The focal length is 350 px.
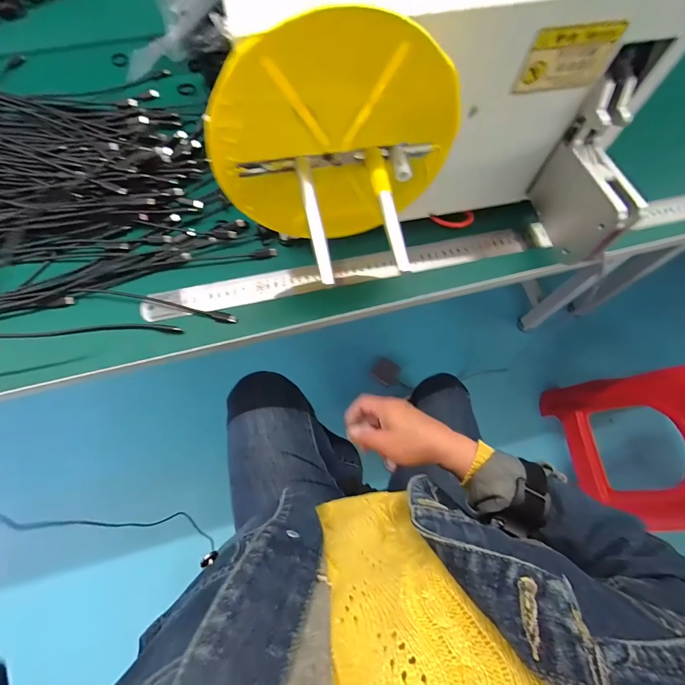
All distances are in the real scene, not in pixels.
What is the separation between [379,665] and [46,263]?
1.782 ft

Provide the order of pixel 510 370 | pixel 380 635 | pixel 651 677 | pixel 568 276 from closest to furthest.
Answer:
pixel 651 677 → pixel 380 635 → pixel 568 276 → pixel 510 370

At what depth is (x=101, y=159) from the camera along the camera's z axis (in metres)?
0.448

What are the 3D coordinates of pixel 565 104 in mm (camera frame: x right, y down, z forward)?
(233, -248, 361)

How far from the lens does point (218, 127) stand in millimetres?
242

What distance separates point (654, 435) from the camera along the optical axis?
878mm

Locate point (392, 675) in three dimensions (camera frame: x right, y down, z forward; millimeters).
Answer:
(21, 143, 149)

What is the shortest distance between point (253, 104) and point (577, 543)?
0.425 meters

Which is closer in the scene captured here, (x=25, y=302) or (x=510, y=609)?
(x=510, y=609)

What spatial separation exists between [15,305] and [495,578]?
53.5 cm

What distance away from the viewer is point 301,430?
55.0cm

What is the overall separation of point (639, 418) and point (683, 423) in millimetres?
331

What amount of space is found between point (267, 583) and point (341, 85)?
30.5 centimetres

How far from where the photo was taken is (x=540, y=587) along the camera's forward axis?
0.157 m

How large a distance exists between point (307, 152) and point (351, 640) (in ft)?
1.044

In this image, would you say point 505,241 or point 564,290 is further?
point 564,290

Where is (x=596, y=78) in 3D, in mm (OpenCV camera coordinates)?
(234, -244, 319)

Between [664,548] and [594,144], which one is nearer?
[664,548]

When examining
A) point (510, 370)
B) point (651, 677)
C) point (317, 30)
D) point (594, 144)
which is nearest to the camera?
point (651, 677)

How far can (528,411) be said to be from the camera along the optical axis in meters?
1.268

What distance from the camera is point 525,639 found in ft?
0.479

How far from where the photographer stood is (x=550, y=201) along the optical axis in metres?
0.416

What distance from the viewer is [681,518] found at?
772mm
